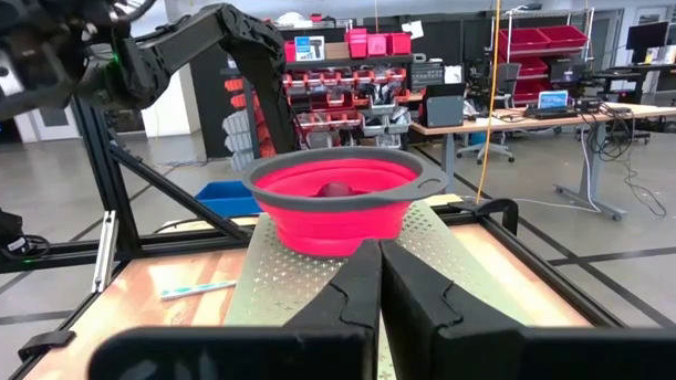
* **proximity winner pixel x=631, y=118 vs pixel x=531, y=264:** Pixel x=531, y=264.
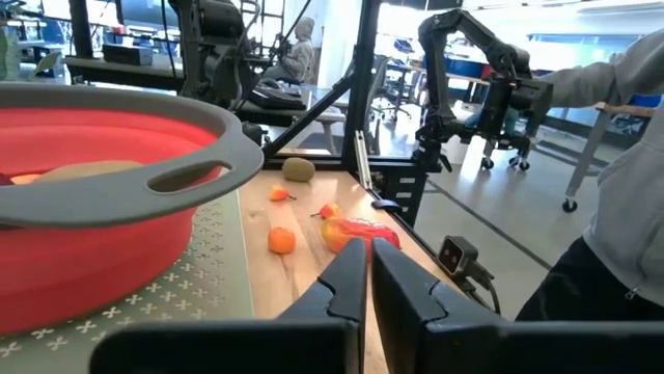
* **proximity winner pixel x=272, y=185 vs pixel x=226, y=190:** Pixel x=226, y=190.
